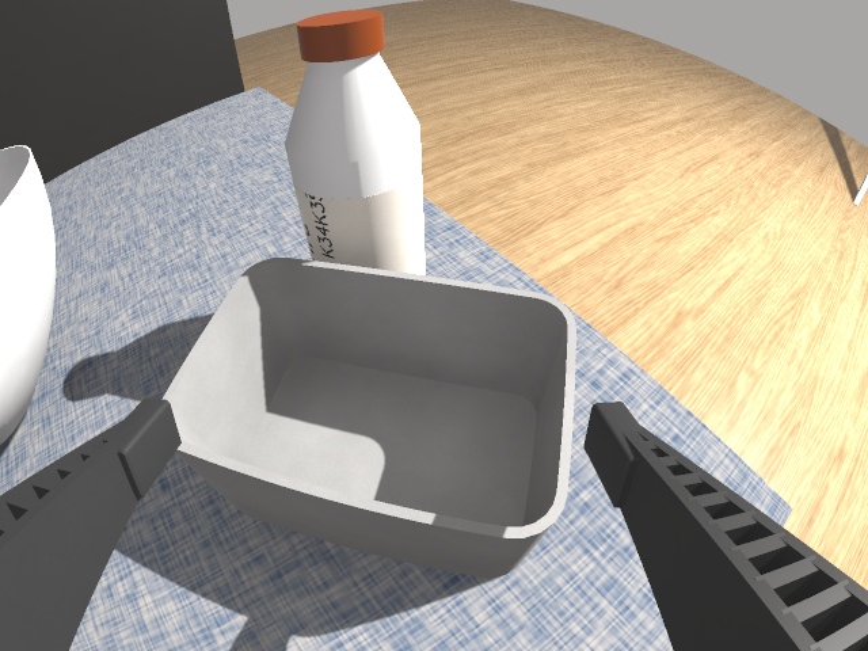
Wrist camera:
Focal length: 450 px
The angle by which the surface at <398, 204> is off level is 90°.
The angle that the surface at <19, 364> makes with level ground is 57°.
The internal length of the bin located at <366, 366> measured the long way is 0.122 m.
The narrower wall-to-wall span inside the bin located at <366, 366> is 0.081 m.
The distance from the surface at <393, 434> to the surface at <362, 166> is 0.111 m.
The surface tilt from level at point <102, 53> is 90°.
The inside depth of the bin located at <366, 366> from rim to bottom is 0.063 m.
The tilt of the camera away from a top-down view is 41°.
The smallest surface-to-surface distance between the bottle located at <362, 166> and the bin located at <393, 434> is 0.008 m.
